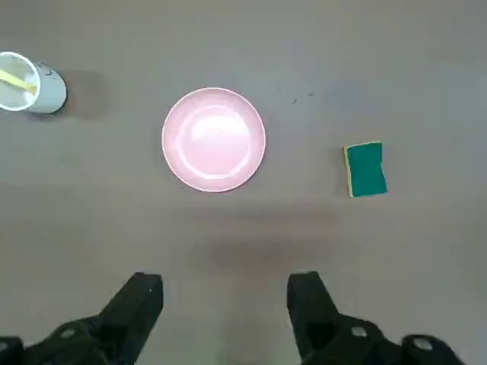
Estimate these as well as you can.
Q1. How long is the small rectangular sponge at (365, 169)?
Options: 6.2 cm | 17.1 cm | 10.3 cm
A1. 10.3 cm

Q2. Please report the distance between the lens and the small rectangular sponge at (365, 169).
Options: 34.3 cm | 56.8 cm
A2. 56.8 cm

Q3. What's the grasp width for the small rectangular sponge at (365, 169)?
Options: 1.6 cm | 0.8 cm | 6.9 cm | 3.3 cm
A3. 6.9 cm

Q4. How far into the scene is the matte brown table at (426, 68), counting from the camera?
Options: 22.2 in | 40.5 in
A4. 22.2 in

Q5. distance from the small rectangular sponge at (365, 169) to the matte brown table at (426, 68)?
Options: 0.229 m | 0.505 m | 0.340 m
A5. 0.229 m

